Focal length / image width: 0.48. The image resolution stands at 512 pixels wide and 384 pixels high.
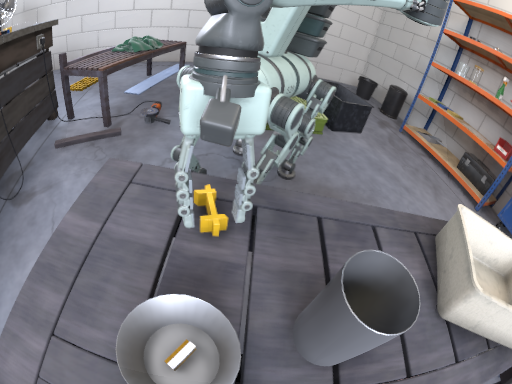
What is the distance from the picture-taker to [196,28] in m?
2.417

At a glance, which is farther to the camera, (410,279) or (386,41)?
(386,41)

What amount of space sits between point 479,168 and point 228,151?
6.750ft

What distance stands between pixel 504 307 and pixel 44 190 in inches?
58.30

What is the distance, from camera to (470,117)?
1725 millimetres

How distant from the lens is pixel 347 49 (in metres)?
2.972

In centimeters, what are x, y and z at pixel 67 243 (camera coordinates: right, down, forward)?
(-25.4, 6.9, 25.8)

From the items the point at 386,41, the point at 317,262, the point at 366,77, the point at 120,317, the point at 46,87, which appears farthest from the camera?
the point at 366,77

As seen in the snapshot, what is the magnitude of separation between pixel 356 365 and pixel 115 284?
296 millimetres

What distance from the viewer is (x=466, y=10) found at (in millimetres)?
1298

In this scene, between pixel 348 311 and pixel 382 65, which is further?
pixel 382 65

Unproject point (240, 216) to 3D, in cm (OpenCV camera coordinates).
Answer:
(-2.0, 3.2, 31.5)

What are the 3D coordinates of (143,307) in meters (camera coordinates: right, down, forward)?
(-0.105, 0.108, 0.195)

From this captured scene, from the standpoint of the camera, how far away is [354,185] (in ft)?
4.243

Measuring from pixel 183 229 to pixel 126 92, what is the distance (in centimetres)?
189.0

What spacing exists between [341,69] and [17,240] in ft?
12.917

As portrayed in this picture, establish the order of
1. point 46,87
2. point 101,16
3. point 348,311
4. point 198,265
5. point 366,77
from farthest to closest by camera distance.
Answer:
point 366,77
point 101,16
point 46,87
point 198,265
point 348,311

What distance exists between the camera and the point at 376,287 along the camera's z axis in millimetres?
218

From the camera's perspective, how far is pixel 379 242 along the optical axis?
375 millimetres

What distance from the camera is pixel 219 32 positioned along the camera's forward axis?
166 mm

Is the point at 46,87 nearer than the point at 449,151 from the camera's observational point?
Yes

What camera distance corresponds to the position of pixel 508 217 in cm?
112.2
